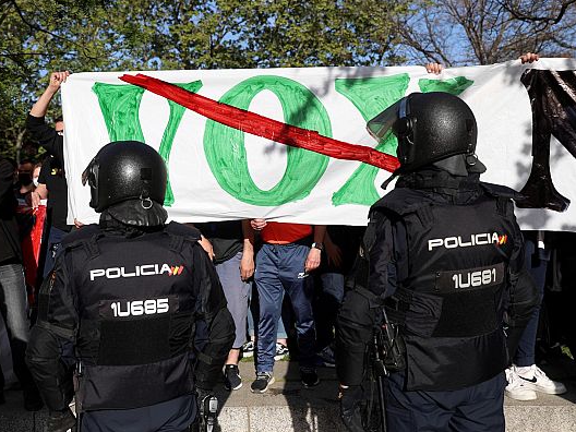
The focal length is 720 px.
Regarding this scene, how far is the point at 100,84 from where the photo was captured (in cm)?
563

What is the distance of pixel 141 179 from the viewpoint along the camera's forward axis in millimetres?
3022

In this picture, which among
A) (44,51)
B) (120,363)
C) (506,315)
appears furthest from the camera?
(44,51)

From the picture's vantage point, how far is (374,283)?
300cm

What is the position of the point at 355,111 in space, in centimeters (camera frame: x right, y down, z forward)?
(52, -80, 550)

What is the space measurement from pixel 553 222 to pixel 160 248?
11.1ft

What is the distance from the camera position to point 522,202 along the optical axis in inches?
209

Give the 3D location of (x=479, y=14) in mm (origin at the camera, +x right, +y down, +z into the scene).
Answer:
(6099, -6412, 22791)

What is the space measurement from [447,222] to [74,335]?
161cm

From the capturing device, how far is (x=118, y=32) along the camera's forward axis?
63.9 feet

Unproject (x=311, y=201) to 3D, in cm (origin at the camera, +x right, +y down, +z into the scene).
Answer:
(18, -11, 543)

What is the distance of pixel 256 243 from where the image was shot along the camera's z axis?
227 inches

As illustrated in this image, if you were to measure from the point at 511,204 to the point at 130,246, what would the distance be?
1.70 metres

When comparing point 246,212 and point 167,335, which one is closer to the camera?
point 167,335

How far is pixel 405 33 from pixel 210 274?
889 inches

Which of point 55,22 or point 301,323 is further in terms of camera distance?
point 55,22

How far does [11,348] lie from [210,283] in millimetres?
2631

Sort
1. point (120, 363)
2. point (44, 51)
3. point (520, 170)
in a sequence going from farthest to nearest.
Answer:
point (44, 51), point (520, 170), point (120, 363)

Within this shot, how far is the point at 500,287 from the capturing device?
3.19m

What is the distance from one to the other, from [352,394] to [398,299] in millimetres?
488

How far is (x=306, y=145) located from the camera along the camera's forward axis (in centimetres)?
551

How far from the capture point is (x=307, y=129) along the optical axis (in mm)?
5531

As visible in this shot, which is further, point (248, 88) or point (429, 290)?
point (248, 88)
